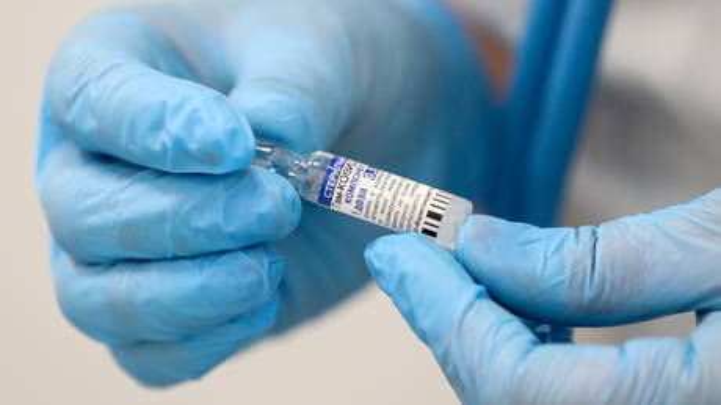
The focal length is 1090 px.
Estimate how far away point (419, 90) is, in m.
0.289
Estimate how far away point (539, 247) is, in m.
0.208
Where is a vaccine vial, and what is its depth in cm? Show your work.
Position in the image: (369, 193)
Opposite edges: (256, 154), (461, 225)
Size in pixels = √((461 − 256)² + (225 − 154)²) = 217 px
True size ≈ 4.4 cm
Distance = focal length × true size / size in pixels = 1090 × 4.4 / 217 = 22.1 cm
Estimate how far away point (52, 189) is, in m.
0.242
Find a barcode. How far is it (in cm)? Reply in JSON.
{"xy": [434, 214], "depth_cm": 21.8}
